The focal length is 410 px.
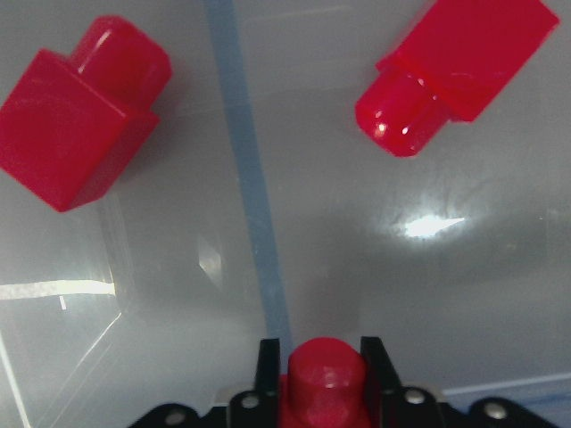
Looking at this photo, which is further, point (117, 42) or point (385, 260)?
point (385, 260)

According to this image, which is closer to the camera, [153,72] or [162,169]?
[153,72]

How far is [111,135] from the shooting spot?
0.12 metres

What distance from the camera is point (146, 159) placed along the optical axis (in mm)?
156

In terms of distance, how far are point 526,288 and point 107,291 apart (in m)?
0.17

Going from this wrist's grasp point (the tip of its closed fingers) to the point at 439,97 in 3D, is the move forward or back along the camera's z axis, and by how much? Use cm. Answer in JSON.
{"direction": "back", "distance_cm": 4.0}

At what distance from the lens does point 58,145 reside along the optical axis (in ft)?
0.39

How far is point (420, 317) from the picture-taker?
0.569 feet

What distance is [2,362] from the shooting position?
0.17m

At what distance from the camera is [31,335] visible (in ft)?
0.56

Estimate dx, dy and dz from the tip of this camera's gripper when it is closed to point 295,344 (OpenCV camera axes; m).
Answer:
(-0.009, -0.003, 0.015)

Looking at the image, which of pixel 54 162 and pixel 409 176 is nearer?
pixel 54 162

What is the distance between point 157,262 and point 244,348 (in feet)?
0.17

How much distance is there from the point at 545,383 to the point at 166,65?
0.20m

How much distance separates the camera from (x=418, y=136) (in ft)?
0.42

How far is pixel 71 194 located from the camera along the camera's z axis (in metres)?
0.12

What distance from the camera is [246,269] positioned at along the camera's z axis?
0.547 feet

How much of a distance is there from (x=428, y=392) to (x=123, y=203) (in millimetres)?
124

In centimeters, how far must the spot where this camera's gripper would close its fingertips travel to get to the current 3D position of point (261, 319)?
3.0

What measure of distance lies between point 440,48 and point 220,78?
0.07m

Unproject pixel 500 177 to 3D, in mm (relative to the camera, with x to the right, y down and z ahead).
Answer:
(82, -15, 160)

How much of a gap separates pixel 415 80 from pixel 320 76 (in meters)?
0.04

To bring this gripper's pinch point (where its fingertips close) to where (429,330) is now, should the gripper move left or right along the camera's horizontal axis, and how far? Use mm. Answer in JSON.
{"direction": "right", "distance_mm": 47}

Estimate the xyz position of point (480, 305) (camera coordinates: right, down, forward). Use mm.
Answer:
(80, 37, 172)

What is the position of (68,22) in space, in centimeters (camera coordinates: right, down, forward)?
(-7.6, -6.7, 14.4)
